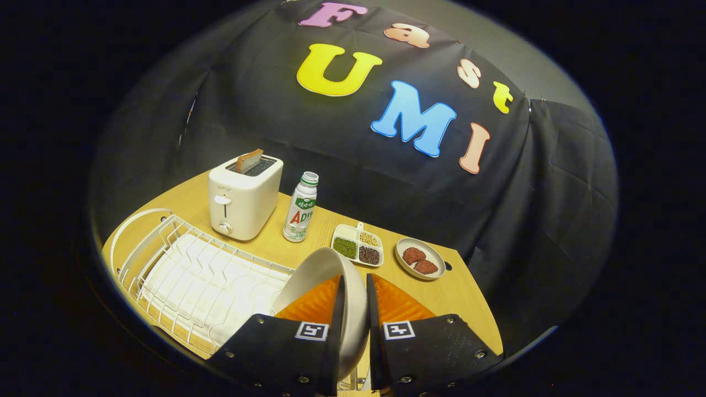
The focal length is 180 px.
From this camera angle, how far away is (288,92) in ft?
1.804

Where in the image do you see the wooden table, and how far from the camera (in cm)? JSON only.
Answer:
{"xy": [463, 292], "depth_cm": 45.3}

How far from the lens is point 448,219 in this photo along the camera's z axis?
887mm

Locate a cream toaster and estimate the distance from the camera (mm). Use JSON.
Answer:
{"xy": [242, 200], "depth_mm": 296}

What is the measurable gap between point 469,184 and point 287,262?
90.9 cm

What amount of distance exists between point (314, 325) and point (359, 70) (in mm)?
846

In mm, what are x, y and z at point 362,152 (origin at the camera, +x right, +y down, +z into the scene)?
(23, -251, 712)

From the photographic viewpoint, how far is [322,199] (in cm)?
79.1

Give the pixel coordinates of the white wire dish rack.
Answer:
(187,275)

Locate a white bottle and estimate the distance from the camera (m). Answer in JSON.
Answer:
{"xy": [300, 207], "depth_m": 0.361}

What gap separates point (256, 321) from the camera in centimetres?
6.0

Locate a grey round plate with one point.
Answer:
(325, 270)

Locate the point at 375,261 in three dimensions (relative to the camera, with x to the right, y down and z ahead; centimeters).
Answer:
(5.0, 16.9, 46.1)

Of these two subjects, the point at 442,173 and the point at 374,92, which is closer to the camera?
the point at 374,92

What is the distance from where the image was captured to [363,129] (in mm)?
668

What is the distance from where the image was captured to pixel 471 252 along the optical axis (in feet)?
3.001

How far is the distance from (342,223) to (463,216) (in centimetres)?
71.1

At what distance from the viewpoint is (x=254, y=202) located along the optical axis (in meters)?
0.316

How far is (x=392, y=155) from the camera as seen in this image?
28.60 inches

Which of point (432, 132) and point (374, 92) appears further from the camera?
point (432, 132)

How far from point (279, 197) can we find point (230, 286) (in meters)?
0.406

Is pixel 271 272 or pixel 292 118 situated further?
pixel 292 118
